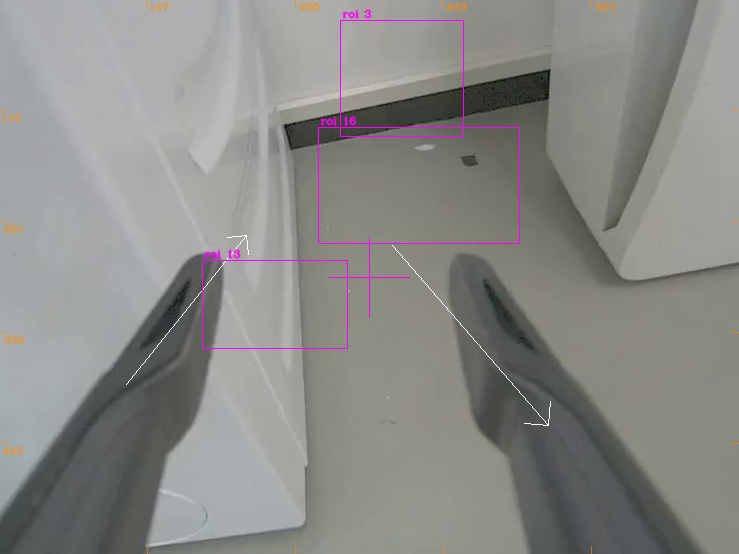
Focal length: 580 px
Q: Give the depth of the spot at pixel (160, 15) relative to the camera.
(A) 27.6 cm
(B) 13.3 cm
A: A
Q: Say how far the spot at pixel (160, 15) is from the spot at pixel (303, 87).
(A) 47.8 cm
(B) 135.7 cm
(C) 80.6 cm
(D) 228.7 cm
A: A
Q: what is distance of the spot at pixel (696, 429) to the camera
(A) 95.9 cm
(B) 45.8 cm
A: B
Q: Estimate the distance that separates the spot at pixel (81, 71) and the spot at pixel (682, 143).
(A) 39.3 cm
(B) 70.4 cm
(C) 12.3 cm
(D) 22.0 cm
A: A
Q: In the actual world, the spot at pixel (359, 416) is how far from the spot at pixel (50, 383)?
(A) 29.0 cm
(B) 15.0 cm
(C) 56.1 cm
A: A
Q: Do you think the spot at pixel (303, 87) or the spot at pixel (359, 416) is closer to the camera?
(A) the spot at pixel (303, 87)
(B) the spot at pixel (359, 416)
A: B
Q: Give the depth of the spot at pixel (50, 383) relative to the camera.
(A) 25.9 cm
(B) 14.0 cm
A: A
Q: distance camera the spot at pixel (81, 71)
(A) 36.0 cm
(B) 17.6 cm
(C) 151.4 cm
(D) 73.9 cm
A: B
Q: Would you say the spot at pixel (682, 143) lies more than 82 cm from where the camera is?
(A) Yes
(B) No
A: B
